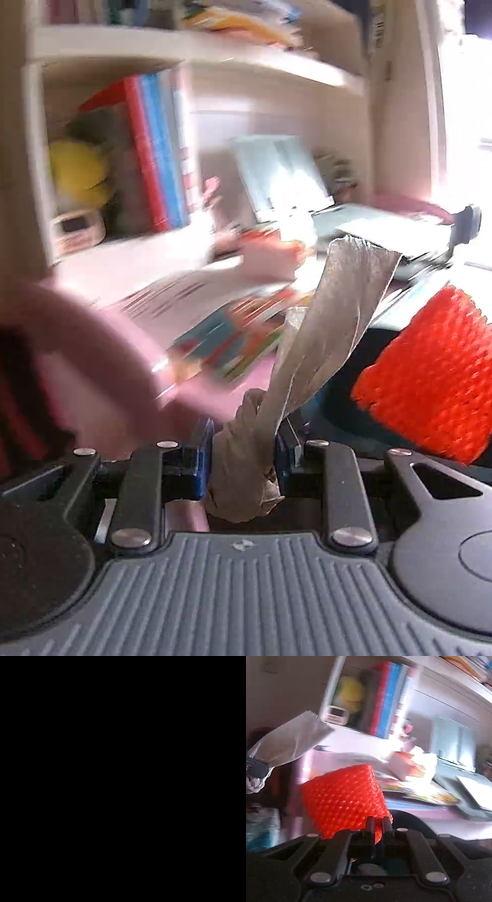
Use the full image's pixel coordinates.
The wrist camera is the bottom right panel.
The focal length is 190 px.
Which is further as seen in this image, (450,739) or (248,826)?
(450,739)

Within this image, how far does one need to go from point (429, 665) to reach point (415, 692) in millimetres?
213

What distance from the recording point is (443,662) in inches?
26.46

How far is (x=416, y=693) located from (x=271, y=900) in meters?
0.999

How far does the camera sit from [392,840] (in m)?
0.093

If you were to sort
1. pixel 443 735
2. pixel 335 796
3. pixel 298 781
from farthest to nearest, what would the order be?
pixel 443 735
pixel 298 781
pixel 335 796

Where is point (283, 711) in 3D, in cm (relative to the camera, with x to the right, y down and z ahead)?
(-39.0, -30.3, 78.8)

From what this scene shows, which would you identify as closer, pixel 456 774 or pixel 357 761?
pixel 357 761

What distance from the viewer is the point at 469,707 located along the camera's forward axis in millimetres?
990

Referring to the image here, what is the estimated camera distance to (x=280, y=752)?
0.638ft

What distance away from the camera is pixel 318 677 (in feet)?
2.530

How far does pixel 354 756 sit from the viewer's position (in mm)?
633

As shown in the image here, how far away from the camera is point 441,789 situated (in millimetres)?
607

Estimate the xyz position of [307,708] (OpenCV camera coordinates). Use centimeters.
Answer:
(-28.3, -31.7, 81.4)

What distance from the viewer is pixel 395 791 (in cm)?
44.5

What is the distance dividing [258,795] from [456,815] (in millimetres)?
792

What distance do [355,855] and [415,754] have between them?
502 millimetres
